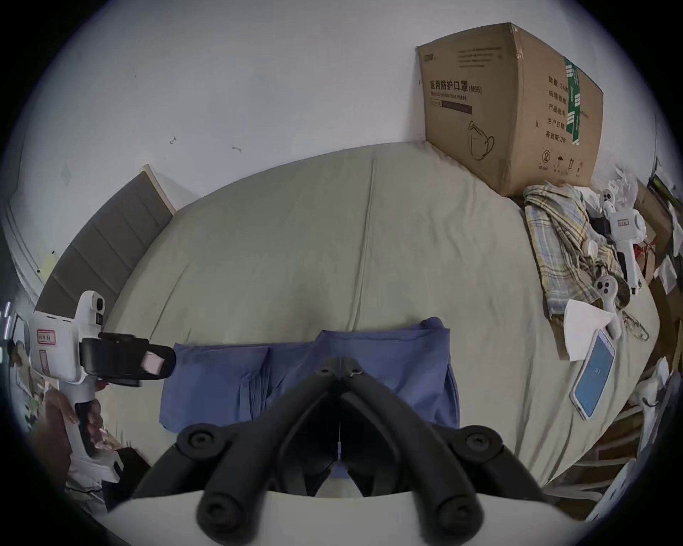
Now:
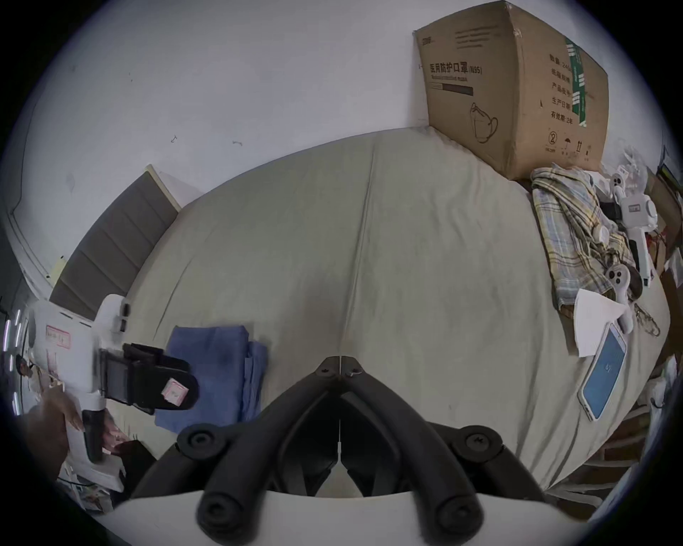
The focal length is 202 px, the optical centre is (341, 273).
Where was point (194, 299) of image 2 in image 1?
[190, 304]
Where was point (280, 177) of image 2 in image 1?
[278, 185]
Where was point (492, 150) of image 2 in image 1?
[487, 168]
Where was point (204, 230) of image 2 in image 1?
[200, 235]
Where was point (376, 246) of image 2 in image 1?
[377, 259]
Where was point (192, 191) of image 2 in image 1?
[188, 194]
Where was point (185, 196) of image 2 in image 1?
[180, 199]
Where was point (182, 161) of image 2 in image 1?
[180, 164]
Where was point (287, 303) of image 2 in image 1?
[290, 312]
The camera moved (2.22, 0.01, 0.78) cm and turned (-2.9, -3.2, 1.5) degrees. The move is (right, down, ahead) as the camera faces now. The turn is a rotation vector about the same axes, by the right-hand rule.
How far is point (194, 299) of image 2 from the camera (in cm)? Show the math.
Match in image 1: (190, 304)
Lens distortion: too large to triangulate
Depth: about 37.3 cm
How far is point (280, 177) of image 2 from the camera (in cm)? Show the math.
Match in image 1: (278, 185)
Lens distortion: too large to triangulate
Depth: about 65.7 cm
